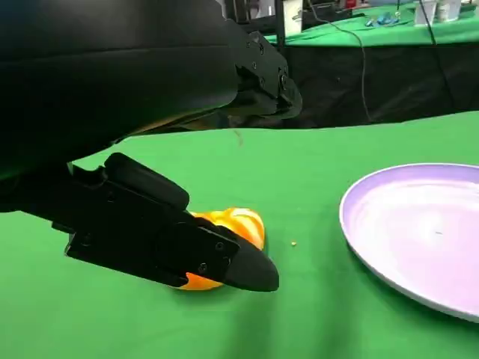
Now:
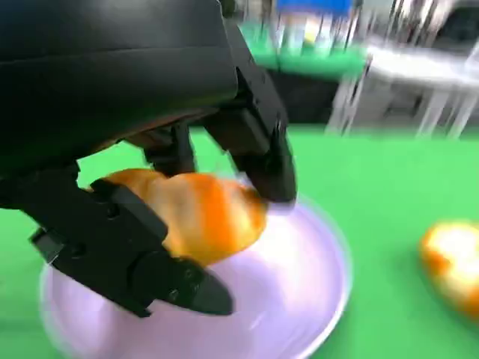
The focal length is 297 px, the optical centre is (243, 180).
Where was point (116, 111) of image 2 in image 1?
on the gripper
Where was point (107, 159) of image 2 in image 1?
[310, 156]
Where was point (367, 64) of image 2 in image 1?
out of view
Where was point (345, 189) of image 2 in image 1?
out of view
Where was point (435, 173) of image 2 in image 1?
out of view
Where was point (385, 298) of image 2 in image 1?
out of view
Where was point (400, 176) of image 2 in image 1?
out of view
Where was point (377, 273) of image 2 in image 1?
out of view
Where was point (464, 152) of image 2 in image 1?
out of view
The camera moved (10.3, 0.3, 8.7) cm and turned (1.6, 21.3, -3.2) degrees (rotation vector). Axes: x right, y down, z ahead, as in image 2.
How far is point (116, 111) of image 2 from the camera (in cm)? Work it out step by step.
Match in image 1: it moves with the camera, so can't triangulate
Estimated depth ≈ 6.3 cm
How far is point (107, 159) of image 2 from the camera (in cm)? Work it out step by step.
Match in image 1: (310, 156)
Lens distortion: small
Without the rotation = (310, 156) rotated by (-1.6, -21.3, 3.2) degrees = (199, 165)
Disparity in x = 199 − 107 = 92 px
Pixels from centre = 199 − 243 = -44 px
Depth = (focal length × move right − pixels from centre × move ahead) / disparity = (297 × 10.3 − (-44) × 8.7) / 92 = (3059.1 − (-382.8)) / 92 = 3441.9 / 92 = 37.4 cm
